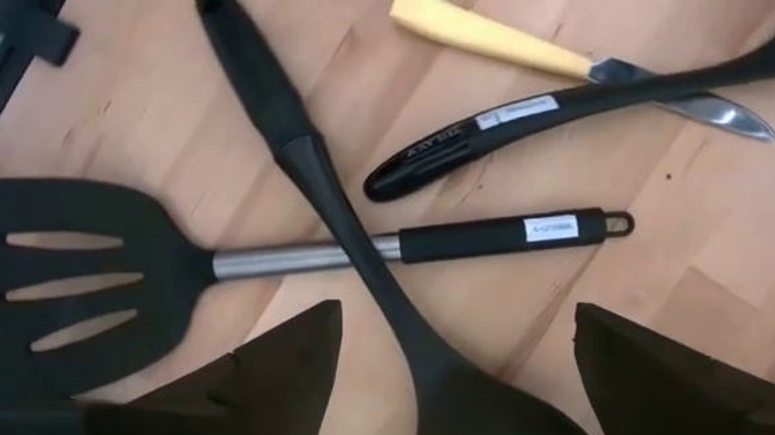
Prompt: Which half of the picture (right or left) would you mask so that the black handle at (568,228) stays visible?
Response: left

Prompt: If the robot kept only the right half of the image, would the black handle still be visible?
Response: yes

